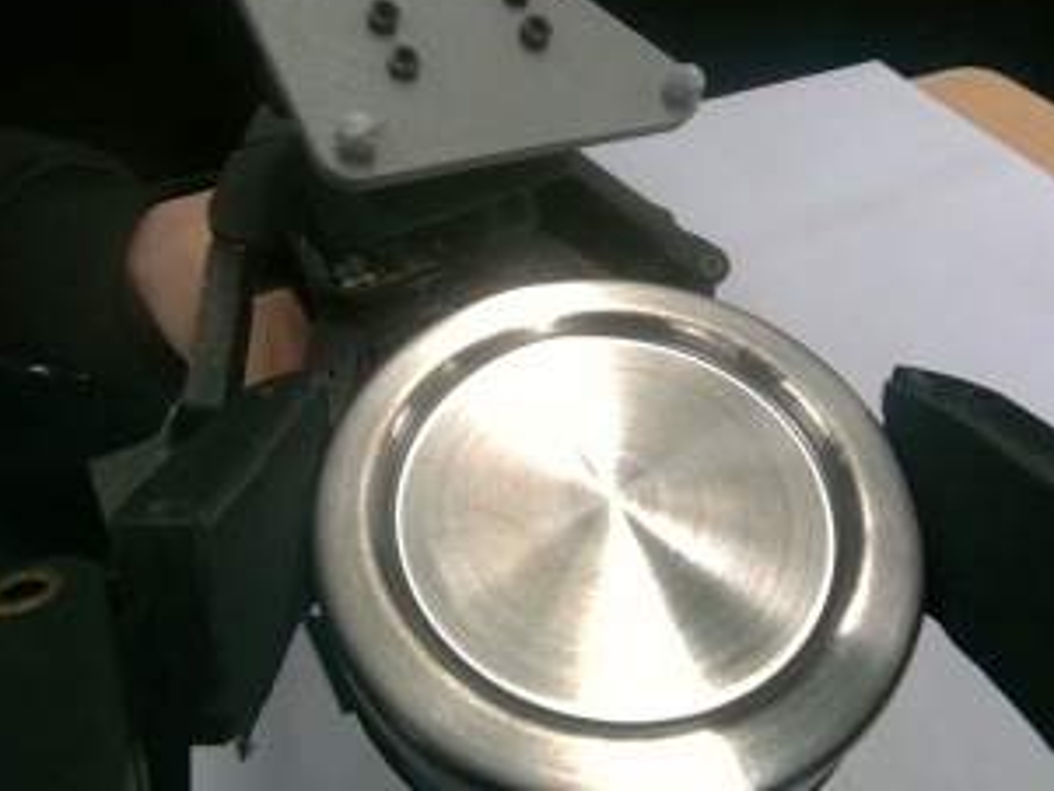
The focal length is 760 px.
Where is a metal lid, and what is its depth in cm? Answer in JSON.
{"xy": [618, 551], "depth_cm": 7.9}
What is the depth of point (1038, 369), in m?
0.350
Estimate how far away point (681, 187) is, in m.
0.466
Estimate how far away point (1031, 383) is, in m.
0.345
